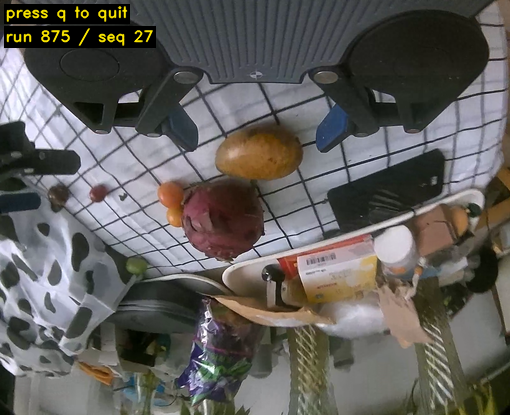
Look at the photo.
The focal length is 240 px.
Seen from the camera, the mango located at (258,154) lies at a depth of 0.180 m.
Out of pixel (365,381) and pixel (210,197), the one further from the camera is pixel (365,381).
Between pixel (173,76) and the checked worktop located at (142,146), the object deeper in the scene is the checked worktop located at (142,146).
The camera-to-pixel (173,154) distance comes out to 0.218 m.
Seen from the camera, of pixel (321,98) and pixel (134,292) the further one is pixel (134,292).
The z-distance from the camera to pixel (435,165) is 0.207 m.
